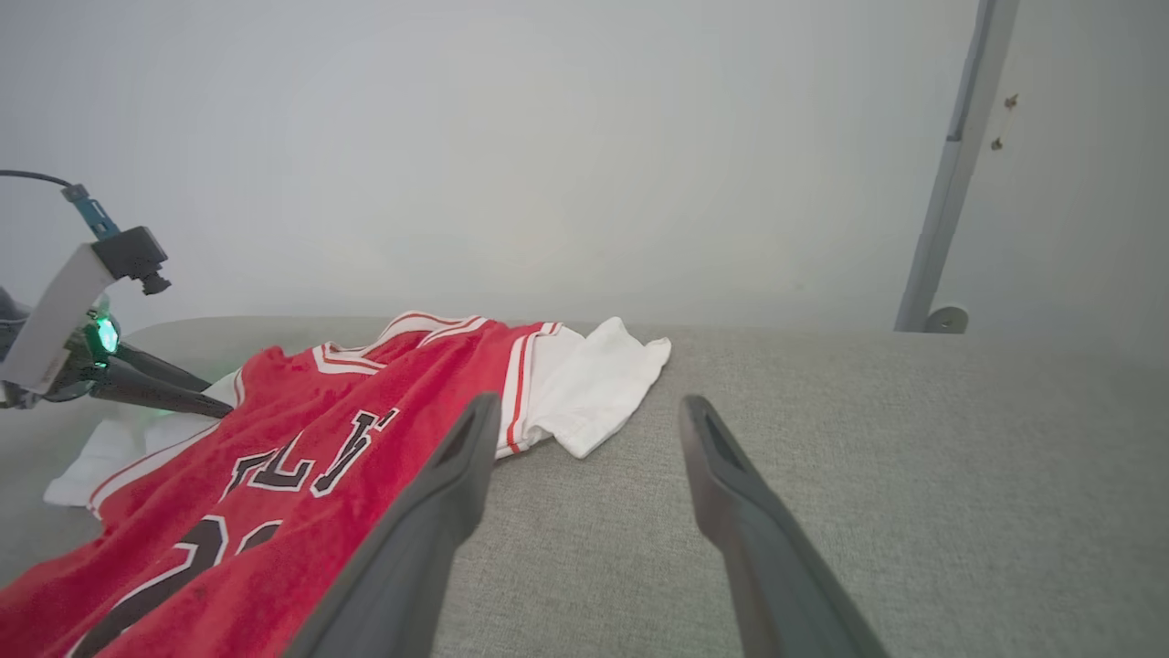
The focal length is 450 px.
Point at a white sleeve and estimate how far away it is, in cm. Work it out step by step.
Position in the image: (598, 371)
Edge pixels: (533, 377), (644, 395)
Span in the image = sqrt((644 - 533)**2 + (395 - 377)**2) = 112 px
Actual span ~ 7.2 cm
Distance = focal length * actual span / span in the image = 450 * 7.2 / 112 = 28.9 cm
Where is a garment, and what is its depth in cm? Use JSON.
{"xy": [241, 513], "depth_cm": 23.3}
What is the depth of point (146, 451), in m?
0.305
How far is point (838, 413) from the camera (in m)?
0.252
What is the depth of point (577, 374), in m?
0.286
